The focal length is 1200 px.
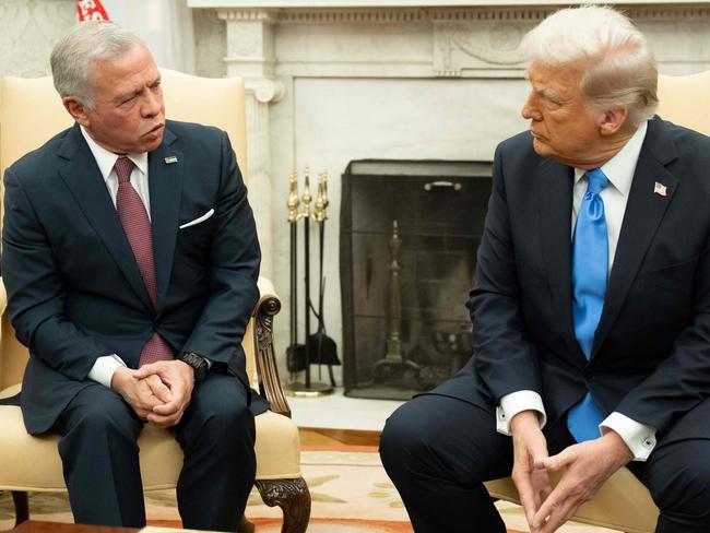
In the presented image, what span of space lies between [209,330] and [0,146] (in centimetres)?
85

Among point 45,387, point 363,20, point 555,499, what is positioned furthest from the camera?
point 363,20

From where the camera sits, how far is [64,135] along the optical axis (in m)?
2.63

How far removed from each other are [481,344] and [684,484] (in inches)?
19.8

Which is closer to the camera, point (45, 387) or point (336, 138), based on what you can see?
point (45, 387)

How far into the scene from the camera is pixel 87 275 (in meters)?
2.53

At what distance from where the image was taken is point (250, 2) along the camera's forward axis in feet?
13.8

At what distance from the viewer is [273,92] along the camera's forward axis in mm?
4359

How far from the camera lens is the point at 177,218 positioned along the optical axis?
2.54 meters

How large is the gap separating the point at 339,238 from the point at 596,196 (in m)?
2.25

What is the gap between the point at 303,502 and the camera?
8.15 feet

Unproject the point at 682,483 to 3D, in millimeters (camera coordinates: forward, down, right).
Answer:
(2021, 366, 552)

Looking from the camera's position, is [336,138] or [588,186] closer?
[588,186]

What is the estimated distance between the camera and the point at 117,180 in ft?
8.43

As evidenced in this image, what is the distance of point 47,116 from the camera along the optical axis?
2.95 meters

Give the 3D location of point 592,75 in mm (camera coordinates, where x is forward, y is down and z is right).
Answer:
(2156, -343, 427)

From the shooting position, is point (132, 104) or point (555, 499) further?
point (132, 104)

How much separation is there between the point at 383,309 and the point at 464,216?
1.54ft

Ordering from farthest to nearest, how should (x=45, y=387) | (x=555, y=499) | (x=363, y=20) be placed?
(x=363, y=20) → (x=45, y=387) → (x=555, y=499)

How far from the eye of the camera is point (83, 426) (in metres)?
2.30

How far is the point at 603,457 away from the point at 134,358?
1.01 meters

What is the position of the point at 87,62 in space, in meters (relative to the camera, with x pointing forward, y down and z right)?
(2.45, -0.42, -0.54)

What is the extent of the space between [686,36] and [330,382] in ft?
5.92
